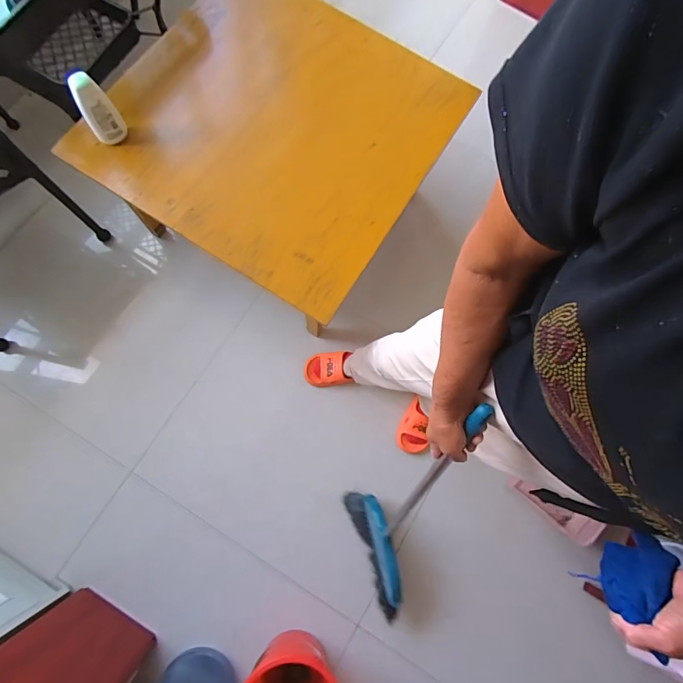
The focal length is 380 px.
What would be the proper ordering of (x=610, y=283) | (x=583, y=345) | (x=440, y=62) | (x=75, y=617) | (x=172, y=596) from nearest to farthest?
(x=610, y=283), (x=583, y=345), (x=75, y=617), (x=172, y=596), (x=440, y=62)

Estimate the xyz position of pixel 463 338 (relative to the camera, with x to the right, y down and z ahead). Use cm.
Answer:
(13.4, -0.4, 42.7)

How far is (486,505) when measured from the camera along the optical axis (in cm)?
151.8

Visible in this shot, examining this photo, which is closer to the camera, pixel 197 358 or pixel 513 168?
pixel 513 168

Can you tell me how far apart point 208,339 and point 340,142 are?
29.33 inches

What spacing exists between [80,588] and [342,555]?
0.75 metres

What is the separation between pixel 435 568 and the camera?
140.9cm

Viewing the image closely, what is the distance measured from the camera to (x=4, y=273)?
1430 millimetres

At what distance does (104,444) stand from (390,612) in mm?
955

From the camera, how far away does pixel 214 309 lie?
1.33 metres

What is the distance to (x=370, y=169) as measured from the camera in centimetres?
97.2

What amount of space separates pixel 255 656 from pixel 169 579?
318mm

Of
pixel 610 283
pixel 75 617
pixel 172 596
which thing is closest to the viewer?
pixel 610 283

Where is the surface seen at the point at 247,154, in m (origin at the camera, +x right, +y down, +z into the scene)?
(-0.230, -0.455, 0.936)

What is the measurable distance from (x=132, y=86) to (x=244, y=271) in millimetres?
633

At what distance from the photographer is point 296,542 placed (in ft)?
3.78

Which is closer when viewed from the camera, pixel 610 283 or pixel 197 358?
pixel 610 283

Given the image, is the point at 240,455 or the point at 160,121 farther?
the point at 240,455

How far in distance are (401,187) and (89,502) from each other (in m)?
1.26

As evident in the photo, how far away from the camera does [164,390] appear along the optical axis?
1.23 metres

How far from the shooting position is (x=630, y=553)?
17.53 inches

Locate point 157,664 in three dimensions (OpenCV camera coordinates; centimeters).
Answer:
(-50.3, 88.4, 104.4)

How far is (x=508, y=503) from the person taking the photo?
1516mm
